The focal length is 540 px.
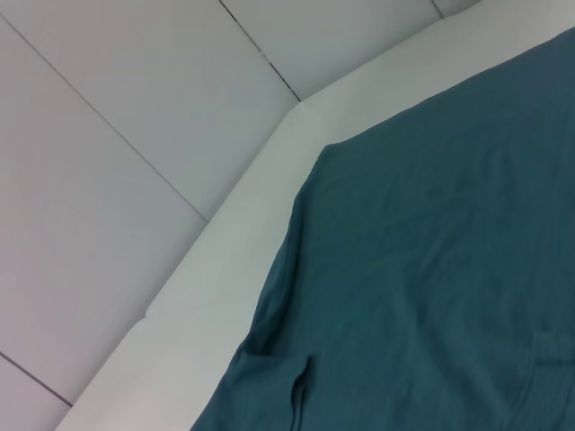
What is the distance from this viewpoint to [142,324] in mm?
846

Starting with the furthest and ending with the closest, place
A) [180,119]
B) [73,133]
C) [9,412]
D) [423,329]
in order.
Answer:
[180,119], [73,133], [9,412], [423,329]

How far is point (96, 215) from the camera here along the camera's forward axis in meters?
0.88

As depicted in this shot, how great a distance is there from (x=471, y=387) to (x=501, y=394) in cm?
2.2

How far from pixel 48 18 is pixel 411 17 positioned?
1.957 ft

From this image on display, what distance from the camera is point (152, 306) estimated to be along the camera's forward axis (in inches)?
34.38

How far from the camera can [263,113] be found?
45.38 inches

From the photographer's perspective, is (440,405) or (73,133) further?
(73,133)

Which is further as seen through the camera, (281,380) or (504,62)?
(504,62)

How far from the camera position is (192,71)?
104.6cm

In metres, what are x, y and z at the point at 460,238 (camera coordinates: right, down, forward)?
(0.140, 0.017, 0.455)

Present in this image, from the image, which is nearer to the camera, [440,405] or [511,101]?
[440,405]

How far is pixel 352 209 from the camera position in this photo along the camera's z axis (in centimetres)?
62.9

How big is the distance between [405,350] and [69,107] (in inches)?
27.61

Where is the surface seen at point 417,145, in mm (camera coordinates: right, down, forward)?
(145, -85, 637)

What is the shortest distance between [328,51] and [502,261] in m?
0.77

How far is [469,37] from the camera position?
78.4 centimetres

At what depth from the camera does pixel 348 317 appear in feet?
1.57

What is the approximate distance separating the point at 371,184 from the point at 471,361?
1.051 feet

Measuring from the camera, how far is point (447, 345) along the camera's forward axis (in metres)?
0.38

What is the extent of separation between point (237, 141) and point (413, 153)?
1.759 ft

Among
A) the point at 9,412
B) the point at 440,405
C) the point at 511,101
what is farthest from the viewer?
the point at 9,412

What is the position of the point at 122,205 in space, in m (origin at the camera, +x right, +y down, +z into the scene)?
(-0.284, -0.021, 0.913)
